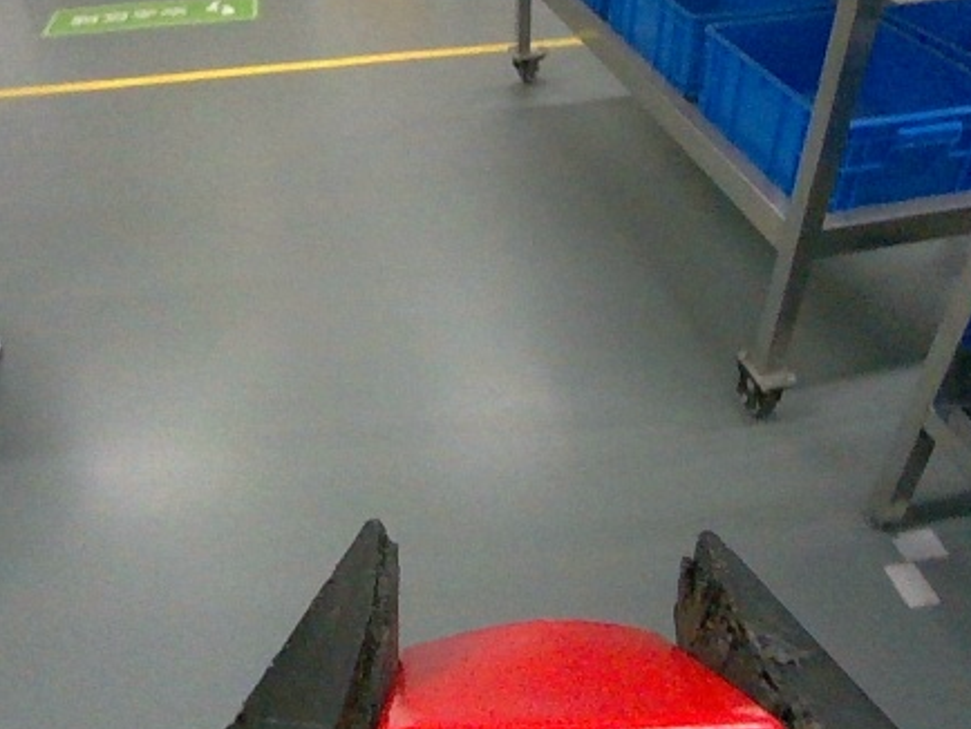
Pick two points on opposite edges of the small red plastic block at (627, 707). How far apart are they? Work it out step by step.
Real size ≈ 3.0 cm
Edges: (385, 707), (759, 707)
Size in pixels = 759 − 385 = 374 px
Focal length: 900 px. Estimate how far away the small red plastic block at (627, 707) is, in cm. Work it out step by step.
Distance from the camera = focal length × real size / size in pixels = 900 × 3.0 / 374 = 7.2 cm
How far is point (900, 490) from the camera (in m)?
1.304
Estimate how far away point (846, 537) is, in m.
1.348
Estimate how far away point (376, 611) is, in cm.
7.8
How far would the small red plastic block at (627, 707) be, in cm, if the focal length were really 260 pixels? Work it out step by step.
Distance from the camera = focal length × real size / size in pixels = 260 × 3.0 / 374 = 2.1 cm
